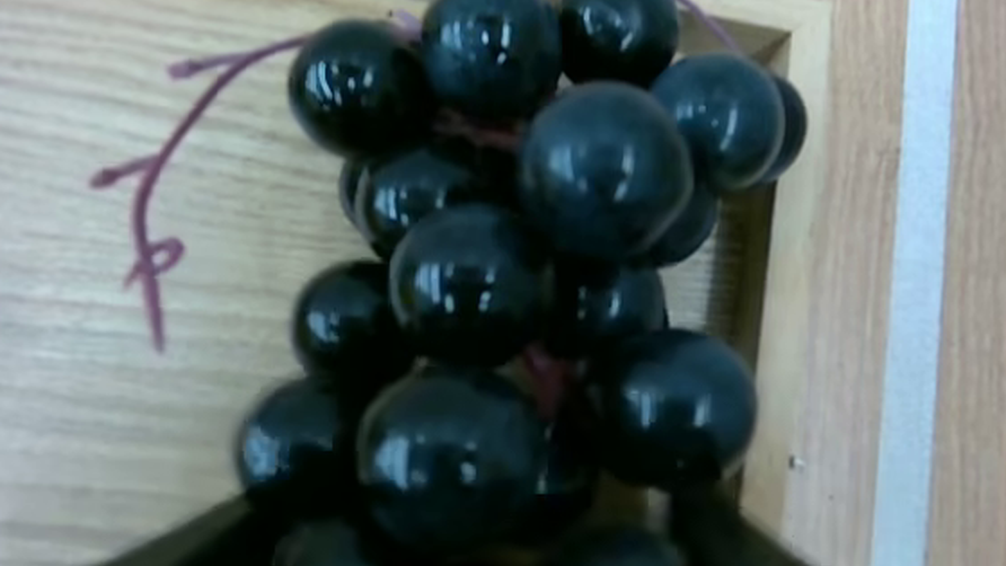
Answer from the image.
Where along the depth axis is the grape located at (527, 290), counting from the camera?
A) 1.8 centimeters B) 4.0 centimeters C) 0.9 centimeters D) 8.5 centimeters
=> D) 8.5 centimeters
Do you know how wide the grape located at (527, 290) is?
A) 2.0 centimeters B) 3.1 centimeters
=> A) 2.0 centimeters
